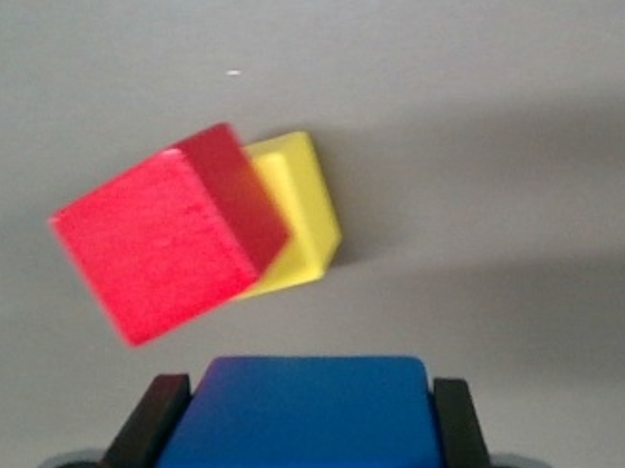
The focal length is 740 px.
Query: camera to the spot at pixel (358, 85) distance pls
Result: 11.4 in
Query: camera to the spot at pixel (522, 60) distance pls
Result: 10.9 in
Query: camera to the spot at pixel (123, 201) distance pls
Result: 8.6 in
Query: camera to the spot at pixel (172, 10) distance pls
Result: 11.6 in
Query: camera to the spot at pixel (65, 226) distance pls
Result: 8.8 in
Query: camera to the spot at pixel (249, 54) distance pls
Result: 11.6 in
